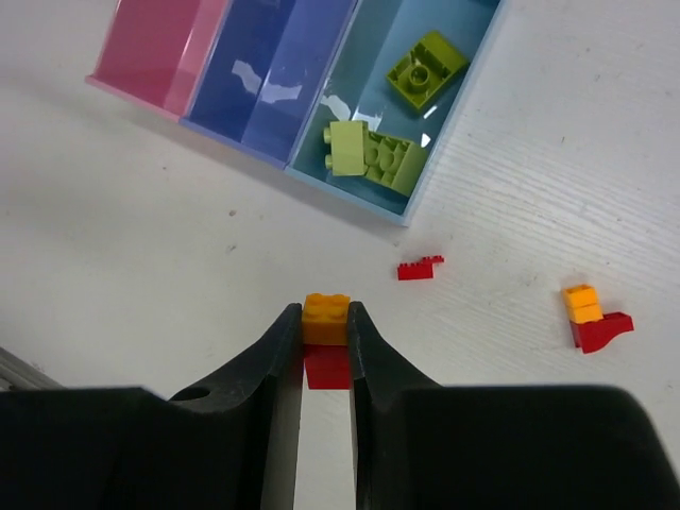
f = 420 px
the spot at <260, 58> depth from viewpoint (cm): 30
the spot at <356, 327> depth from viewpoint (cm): 11
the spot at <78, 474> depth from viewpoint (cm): 3
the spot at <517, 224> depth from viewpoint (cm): 28
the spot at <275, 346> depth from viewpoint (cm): 10
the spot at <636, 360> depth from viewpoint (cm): 27
